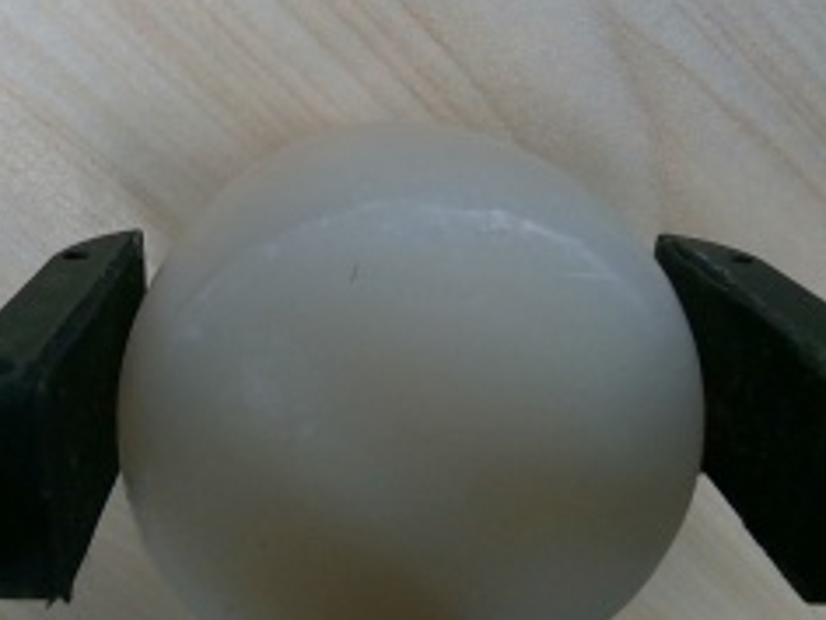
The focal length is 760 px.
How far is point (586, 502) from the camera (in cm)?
7.9
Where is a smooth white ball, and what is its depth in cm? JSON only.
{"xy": [411, 394], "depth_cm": 7.6}
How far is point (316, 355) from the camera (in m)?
0.075
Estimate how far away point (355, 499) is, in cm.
7.8
